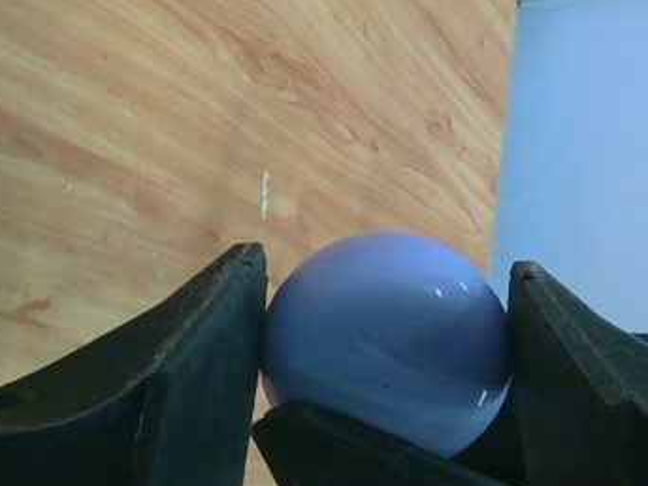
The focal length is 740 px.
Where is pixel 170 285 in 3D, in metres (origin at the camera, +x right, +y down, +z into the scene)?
(-0.073, 0.020, 0.364)

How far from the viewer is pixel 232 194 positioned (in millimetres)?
401

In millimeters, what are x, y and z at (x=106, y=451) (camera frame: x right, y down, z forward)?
(-21, 20, 75)

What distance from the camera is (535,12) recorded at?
0.898 meters

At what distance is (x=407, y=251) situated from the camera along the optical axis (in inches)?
5.54

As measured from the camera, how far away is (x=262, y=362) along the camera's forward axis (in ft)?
0.477

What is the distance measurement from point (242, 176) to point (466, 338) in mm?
286

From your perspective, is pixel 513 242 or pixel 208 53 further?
pixel 513 242

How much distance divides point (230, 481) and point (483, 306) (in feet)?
0.177

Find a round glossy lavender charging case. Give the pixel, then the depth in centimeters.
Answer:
[388,332], 13.4 centimeters

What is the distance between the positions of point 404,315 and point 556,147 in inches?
29.99

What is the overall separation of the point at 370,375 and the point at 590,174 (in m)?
0.744

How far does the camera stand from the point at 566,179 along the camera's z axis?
0.823 metres

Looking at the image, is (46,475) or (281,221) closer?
(46,475)

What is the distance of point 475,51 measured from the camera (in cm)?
70.2

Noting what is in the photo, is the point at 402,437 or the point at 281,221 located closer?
the point at 402,437

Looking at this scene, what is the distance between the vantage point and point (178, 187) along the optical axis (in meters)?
0.366

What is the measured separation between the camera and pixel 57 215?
0.308 metres
